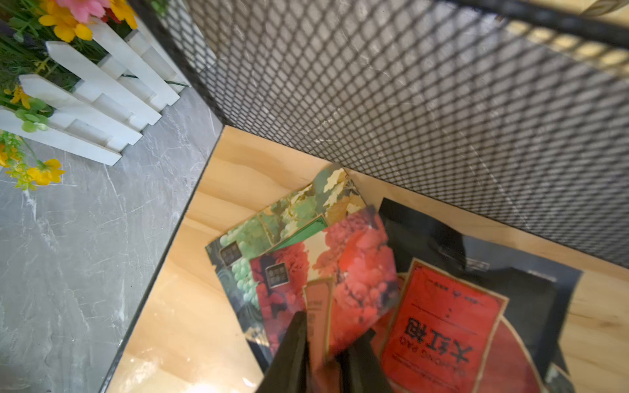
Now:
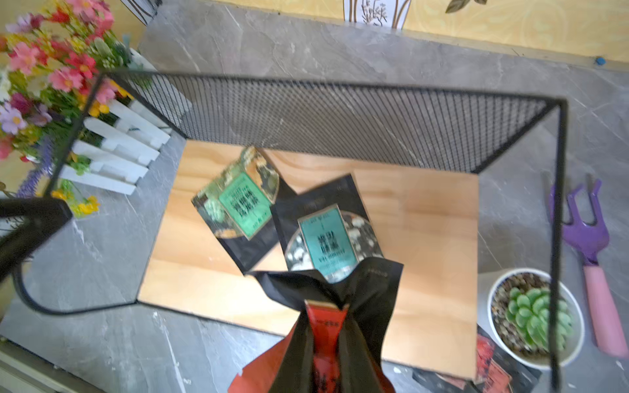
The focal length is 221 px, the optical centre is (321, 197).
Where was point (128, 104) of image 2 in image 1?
[126, 36]
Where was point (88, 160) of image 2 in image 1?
[50, 109]
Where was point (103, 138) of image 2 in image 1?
[80, 79]
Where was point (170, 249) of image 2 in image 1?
[166, 341]
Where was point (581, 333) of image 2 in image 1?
out of view
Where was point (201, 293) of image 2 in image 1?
out of view
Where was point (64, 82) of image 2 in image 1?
out of view
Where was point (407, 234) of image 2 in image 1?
out of view
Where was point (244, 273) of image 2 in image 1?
out of view
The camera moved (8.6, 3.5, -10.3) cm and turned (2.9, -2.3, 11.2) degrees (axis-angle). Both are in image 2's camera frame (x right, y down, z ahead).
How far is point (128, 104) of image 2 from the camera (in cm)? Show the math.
Same point in image 1: (126, 36)
Lens distortion: small, but non-square pixels can throw off triangulation
Depth by eye: about 34.7 cm
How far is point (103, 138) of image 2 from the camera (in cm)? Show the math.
Same point in image 1: (80, 79)
Lens distortion: small, but non-square pixels can throw off triangulation
Depth by eye: about 34.3 cm
